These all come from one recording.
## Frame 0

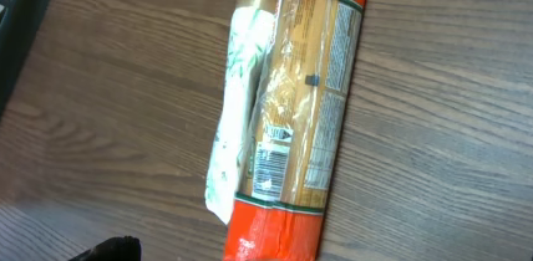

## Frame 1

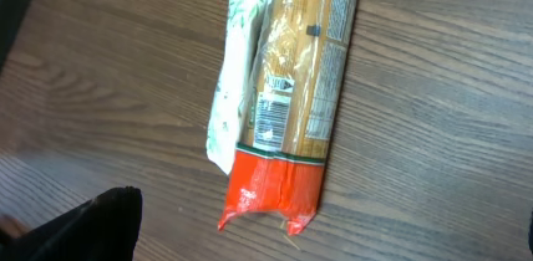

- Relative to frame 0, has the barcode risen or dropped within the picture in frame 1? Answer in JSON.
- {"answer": "risen"}
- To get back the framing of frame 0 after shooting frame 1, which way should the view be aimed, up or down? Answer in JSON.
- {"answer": "up"}
